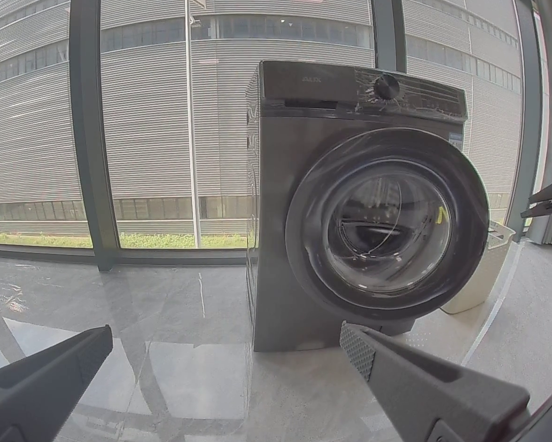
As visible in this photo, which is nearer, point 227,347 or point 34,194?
point 227,347

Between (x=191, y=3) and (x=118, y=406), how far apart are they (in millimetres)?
1578

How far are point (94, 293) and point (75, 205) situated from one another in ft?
1.750

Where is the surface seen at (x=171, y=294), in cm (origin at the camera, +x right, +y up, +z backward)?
(-44.7, -33.3, -98.7)

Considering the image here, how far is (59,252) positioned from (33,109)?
0.848 m

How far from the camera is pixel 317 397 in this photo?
62.5cm

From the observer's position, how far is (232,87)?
101.6 cm

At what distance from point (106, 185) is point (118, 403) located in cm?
98.1

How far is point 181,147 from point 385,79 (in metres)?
0.910

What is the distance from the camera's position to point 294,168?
1.775 feet

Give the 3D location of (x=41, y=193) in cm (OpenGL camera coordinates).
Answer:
(-131.7, 13.8, -97.5)

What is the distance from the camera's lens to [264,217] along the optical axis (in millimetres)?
571

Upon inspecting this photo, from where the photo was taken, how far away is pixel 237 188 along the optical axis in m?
1.195

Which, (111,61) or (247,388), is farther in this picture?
(111,61)

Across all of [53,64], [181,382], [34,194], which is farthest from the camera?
[34,194]

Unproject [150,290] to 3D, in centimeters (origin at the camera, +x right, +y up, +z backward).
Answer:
(-55.6, -32.7, -98.6)

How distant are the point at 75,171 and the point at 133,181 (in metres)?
0.342

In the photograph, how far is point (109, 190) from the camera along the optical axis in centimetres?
104.6

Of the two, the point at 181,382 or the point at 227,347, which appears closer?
the point at 181,382

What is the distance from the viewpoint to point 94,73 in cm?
80.2

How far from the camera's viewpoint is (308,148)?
1.737ft

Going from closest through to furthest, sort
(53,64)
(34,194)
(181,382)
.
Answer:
(181,382) < (53,64) < (34,194)

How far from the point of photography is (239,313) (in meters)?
0.931
